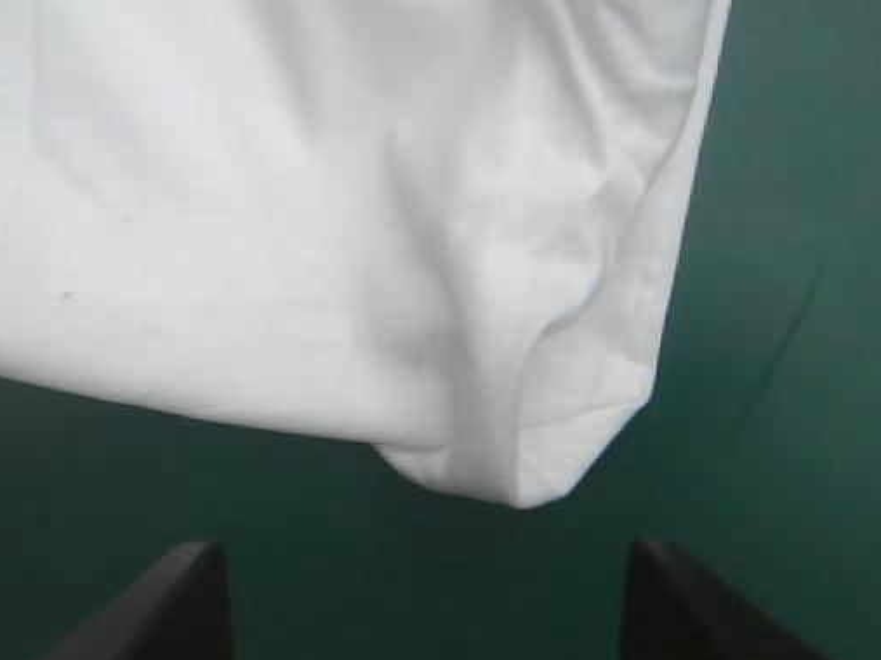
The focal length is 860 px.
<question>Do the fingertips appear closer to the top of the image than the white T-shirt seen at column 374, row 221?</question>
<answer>no</answer>
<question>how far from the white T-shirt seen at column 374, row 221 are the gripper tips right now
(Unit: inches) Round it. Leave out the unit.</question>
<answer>4</answer>
